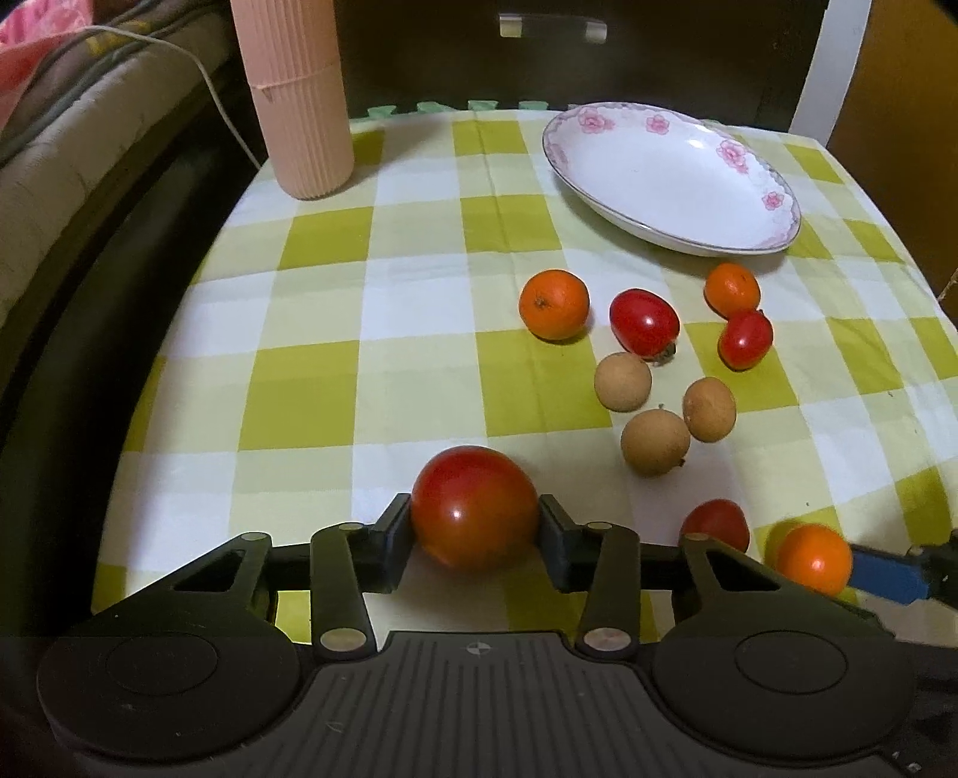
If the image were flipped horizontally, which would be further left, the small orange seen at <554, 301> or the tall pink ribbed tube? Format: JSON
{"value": "the small orange"}

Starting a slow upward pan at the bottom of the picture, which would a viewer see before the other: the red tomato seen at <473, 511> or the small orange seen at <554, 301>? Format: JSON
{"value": "the red tomato"}

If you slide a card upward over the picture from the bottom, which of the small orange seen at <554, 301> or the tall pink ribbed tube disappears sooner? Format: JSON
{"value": "the small orange"}

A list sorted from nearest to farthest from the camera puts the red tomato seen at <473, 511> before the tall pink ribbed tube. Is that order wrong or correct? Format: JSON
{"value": "correct"}

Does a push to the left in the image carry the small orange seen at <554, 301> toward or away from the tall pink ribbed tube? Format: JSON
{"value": "toward"}

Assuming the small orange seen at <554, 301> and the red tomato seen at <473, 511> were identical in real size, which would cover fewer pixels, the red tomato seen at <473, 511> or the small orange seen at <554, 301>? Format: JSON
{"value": "the small orange"}

